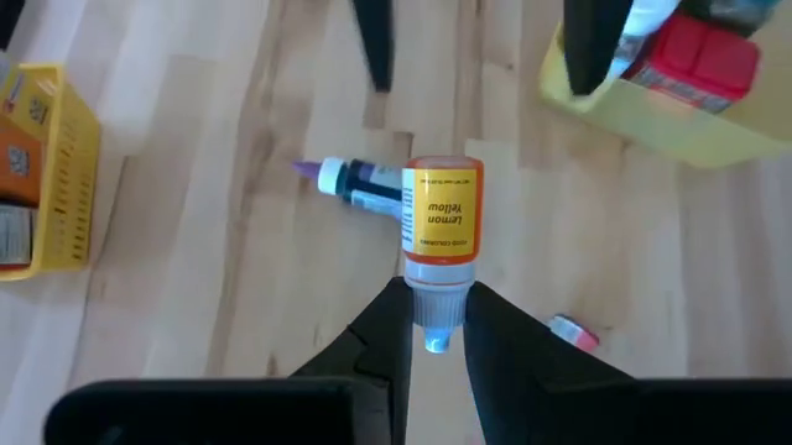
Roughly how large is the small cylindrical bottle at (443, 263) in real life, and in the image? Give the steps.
Real size ≈ 4.8 cm
Edges: (443, 156), (443, 351)
Size in pixels = 351 - 156 = 195 px
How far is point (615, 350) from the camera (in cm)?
29.6
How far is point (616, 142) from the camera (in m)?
0.336
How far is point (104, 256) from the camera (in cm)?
30.4
